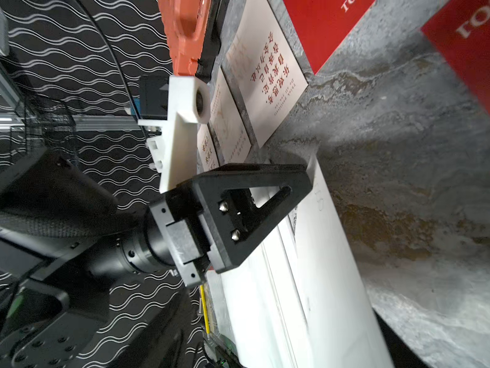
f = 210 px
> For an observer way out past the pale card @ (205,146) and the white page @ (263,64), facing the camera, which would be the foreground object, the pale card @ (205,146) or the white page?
the pale card
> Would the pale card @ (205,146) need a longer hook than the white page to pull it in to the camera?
yes
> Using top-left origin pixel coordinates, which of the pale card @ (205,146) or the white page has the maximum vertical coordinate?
the pale card
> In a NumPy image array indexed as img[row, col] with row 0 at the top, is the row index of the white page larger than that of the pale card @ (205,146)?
no
